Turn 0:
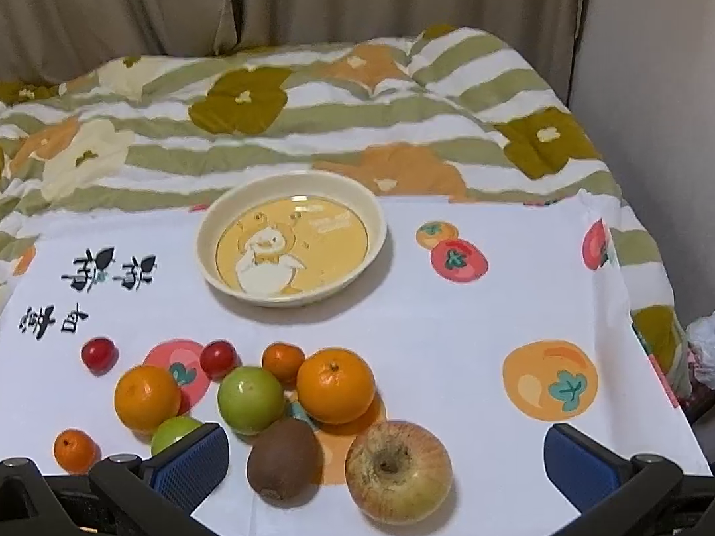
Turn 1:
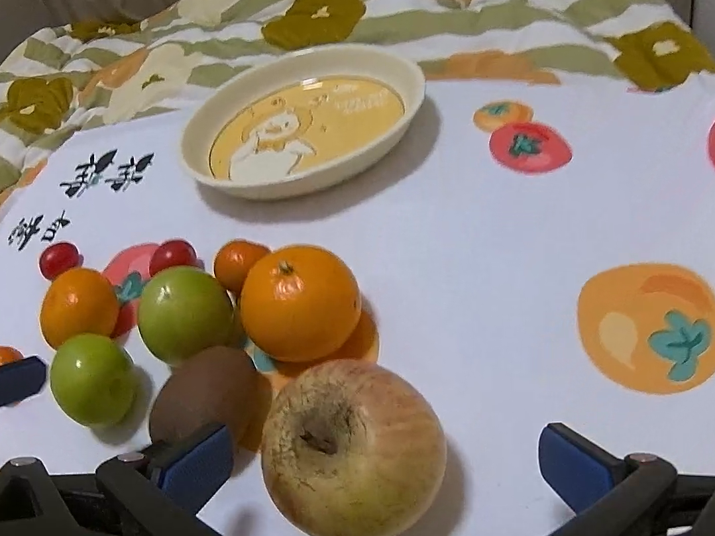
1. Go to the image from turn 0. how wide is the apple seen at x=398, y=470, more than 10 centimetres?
No
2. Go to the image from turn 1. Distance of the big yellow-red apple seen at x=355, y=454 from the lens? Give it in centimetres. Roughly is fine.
About 16 centimetres.
